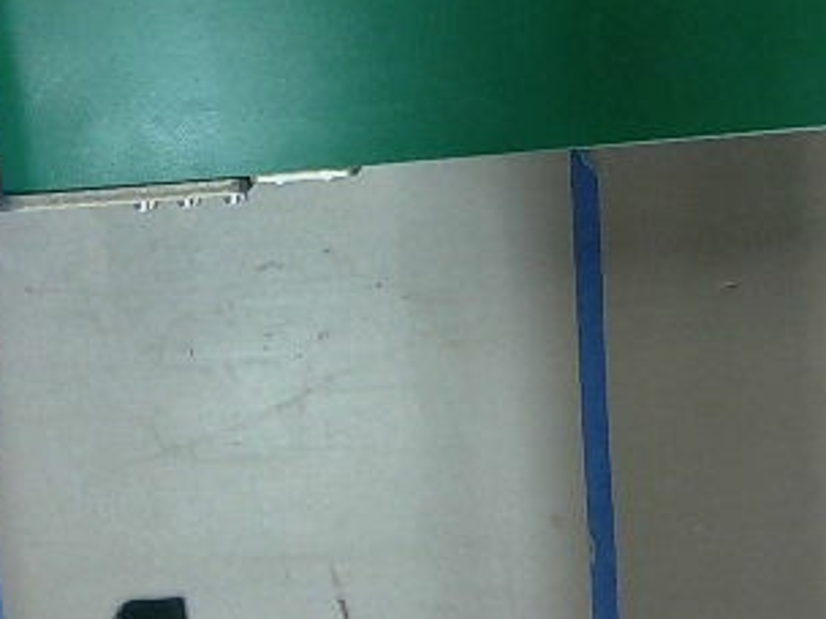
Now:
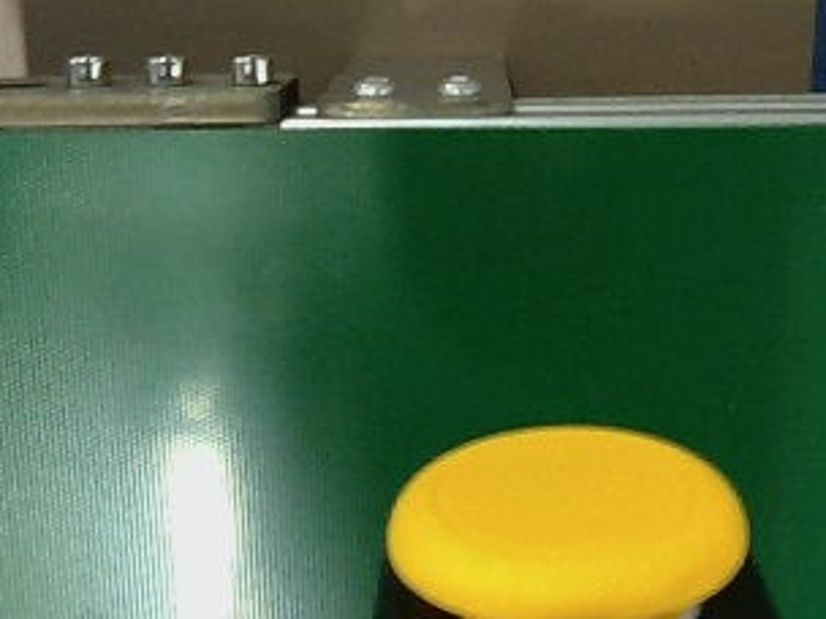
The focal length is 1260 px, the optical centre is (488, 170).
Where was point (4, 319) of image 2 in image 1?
out of view
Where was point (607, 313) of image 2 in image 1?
out of view
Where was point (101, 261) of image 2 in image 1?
out of view
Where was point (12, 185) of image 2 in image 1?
out of view
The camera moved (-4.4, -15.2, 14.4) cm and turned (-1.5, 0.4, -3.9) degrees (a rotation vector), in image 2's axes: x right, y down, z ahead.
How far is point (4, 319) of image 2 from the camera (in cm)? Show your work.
Match in image 1: out of view, so can't triangulate
Estimated depth ≈ 22.0 cm
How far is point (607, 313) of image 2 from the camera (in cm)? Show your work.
Match in image 1: out of view, so can't triangulate
Estimated depth ≈ 22.1 cm
